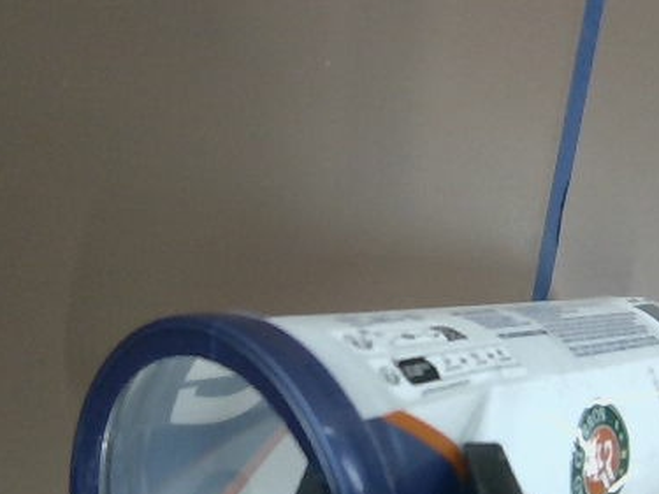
**how far away is the spot at (522, 146) from the camera in this shot**
It's about 27.5 centimeters away.

**I need to know which is nearer the camera, the spot at (280, 396) or the spot at (324, 34).**
Going with the spot at (280, 396).

**Estimate the camera's range to the spot at (341, 36).**
Close to 22.2 centimeters.

**So how far away from us is the spot at (262, 176) in this picture?**
21.8 centimeters from the camera.

